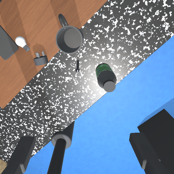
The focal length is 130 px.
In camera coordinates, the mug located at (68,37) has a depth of forty-four centimetres.
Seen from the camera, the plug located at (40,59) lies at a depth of forty-two centimetres.
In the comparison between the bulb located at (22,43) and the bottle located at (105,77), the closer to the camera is the bottle.
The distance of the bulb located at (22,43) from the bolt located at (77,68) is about twenty centimetres.
